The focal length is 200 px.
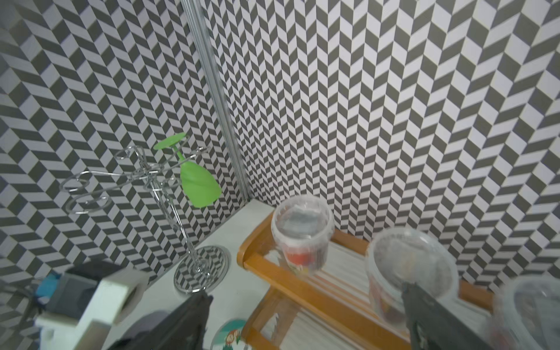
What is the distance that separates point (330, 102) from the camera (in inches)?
16.94

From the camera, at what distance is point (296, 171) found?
59.0 centimetres

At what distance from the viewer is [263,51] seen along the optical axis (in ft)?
1.48

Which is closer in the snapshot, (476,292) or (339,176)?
(476,292)

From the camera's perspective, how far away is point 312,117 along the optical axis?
18.57 inches

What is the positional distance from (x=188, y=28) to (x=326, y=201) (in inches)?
21.97

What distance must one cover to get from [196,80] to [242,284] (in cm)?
54.0

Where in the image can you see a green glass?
(199, 185)

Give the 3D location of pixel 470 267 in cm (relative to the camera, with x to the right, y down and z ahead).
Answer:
(40.1, 17.9, 43.4)

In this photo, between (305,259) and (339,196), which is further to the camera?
(339,196)

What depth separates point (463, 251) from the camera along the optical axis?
42.5 centimetres

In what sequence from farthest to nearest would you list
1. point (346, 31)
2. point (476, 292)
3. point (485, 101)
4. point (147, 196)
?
point (147, 196)
point (346, 31)
point (485, 101)
point (476, 292)

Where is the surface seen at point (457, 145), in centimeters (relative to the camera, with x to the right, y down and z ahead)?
(29.5, -6.0, 34.6)

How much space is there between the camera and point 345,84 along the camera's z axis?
1.297 feet

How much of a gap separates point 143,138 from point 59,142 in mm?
141

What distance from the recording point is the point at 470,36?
0.28 m

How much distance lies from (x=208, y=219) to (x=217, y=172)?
16.9cm

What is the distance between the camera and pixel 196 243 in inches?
27.88
